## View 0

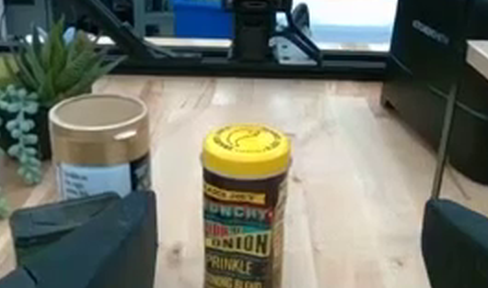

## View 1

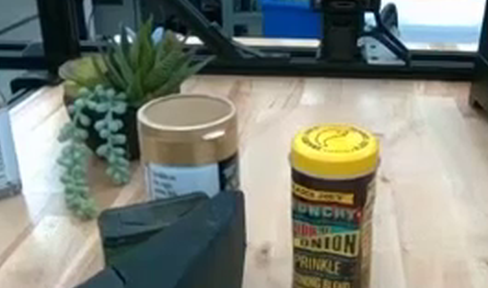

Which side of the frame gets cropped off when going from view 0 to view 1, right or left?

right

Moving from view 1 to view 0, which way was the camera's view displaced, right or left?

right

